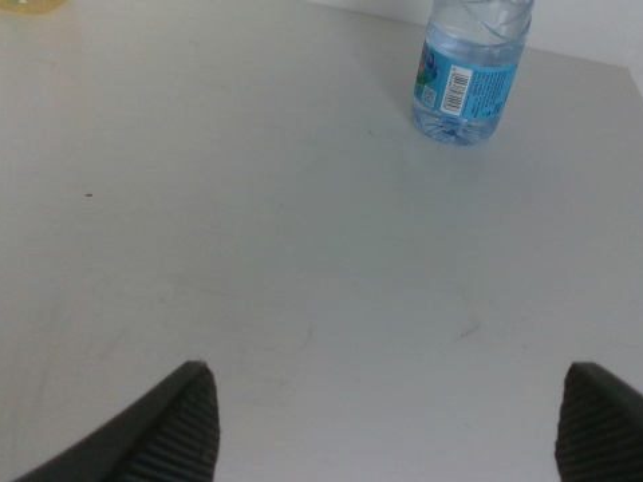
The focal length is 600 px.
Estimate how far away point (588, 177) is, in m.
0.43
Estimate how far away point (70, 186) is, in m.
0.33
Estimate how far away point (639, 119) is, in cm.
51.1
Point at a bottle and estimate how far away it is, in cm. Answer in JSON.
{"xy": [477, 28], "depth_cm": 37.7}
